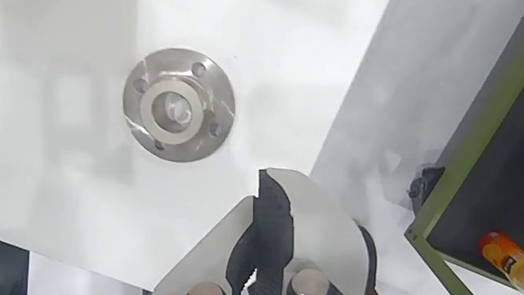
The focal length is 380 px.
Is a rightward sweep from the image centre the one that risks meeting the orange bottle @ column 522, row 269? yes
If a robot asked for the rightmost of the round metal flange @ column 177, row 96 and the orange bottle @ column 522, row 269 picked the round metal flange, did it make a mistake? yes
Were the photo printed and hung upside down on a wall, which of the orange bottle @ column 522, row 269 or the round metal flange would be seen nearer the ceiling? the orange bottle
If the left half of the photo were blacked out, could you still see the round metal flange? no
